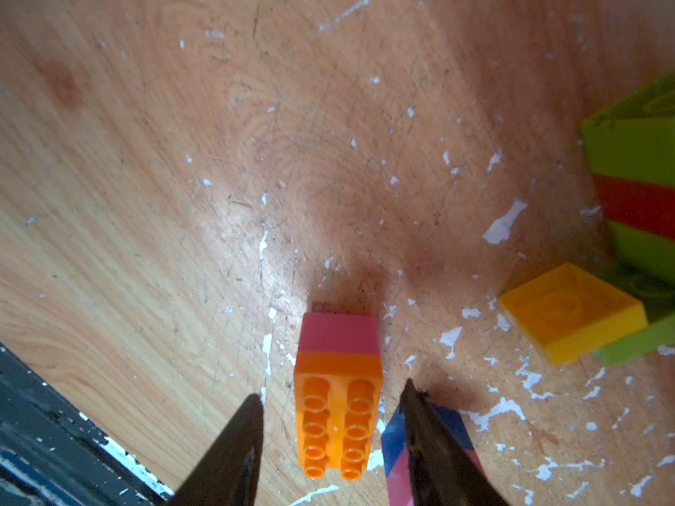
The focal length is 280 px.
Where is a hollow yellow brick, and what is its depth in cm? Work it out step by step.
Pixel: (568, 310)
Opposite edges: (554, 269), (593, 350)
Apparent size = √((593 − 554)² + (350 − 269)²) = 90 px
True size ≈ 3.3 cm
Depth = focal length × true size / apparent size = 280 × 3.3 / 90 = 10.3 cm
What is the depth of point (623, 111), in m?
0.10
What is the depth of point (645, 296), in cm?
10.1
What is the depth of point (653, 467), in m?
0.15
